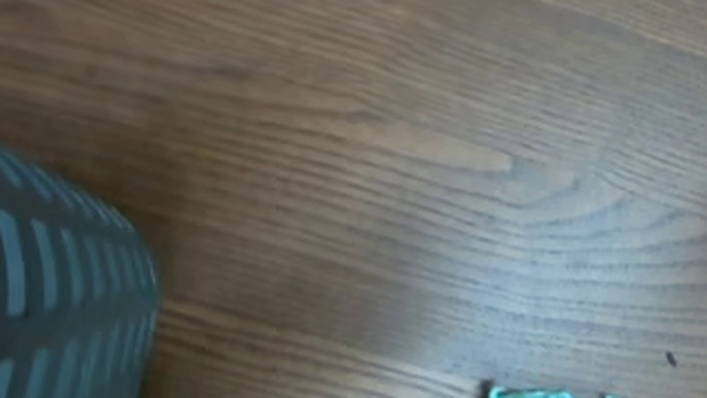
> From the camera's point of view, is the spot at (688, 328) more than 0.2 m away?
Yes.
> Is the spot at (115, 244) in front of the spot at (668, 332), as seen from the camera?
Yes.
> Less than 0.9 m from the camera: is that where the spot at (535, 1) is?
Yes.
